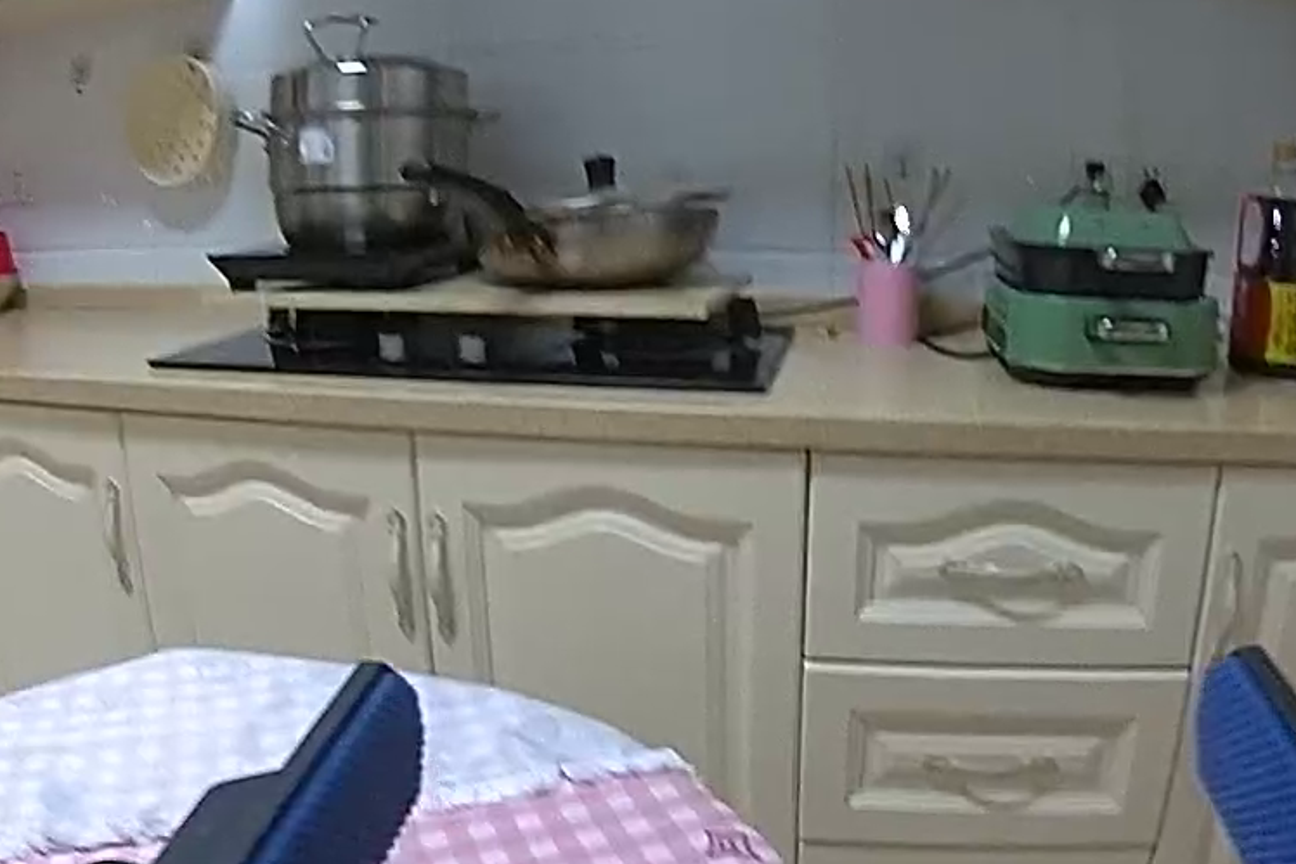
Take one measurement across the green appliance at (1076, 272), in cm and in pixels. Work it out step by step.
True size ≈ 23.5 cm
Edge pixels: (997, 271), (1207, 276)
Size in pixels = sqrt((1207 - 997)^2 + (276 - 271)^2) = 210 px
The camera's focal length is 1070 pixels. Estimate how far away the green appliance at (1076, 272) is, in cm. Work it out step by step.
Depth = focal length * true size / size in pixels = 1070 * 23.5 / 210 = 119.7 cm
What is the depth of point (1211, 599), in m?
1.03
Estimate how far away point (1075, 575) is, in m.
1.03
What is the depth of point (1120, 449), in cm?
100.1
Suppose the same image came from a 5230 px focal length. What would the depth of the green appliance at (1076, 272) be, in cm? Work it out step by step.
Depth = focal length * true size / size in pixels = 5230 * 23.5 / 210 = 585.3 cm
